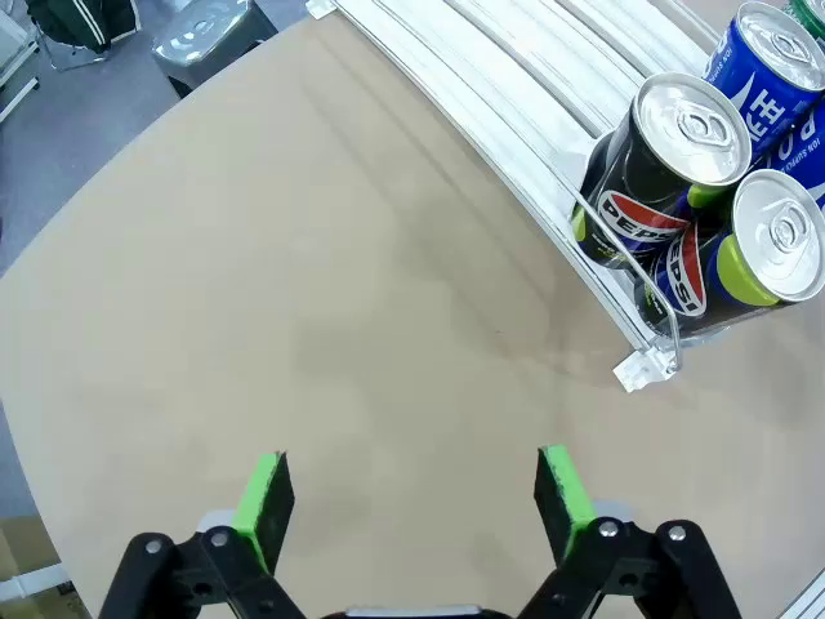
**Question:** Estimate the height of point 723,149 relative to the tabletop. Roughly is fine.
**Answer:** 126 mm

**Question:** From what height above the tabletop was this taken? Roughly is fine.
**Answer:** 266 mm

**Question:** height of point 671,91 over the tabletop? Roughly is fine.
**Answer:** 126 mm

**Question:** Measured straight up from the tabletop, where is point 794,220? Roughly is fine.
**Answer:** 127 mm

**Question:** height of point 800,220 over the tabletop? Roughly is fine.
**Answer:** 126 mm

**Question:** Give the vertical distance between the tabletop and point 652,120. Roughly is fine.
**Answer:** 124 mm

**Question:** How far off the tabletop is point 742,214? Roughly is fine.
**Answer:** 126 mm

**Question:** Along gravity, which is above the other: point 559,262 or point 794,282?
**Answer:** point 794,282

